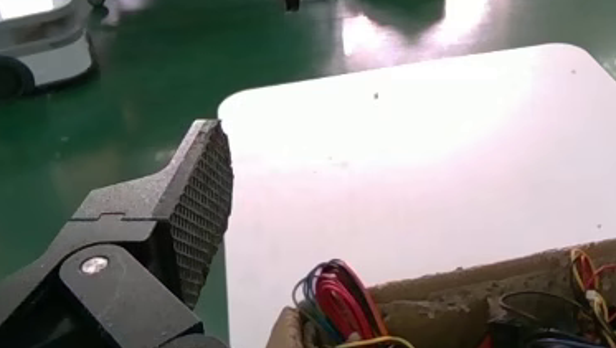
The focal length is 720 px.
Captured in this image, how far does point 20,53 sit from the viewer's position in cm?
204.6

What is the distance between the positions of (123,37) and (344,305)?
7.029ft

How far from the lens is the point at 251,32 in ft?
7.56

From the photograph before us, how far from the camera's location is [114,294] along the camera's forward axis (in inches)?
3.88

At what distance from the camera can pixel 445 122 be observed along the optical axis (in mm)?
903

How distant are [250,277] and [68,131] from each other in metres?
1.36

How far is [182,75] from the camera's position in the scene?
213.6cm

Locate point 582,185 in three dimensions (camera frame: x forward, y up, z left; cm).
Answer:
(77.6, -1.4, -30.6)

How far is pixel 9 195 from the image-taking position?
69.77 inches

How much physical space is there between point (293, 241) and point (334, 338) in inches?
15.59

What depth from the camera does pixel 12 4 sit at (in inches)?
76.37

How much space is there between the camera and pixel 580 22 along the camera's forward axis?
2125mm

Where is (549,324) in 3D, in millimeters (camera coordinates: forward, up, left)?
(391, -82, -133)

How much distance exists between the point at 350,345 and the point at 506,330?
0.08m

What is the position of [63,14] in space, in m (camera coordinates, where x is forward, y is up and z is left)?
(1.961, 0.426, 0.634)

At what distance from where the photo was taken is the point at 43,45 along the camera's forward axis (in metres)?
2.06

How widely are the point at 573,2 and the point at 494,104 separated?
1525 mm
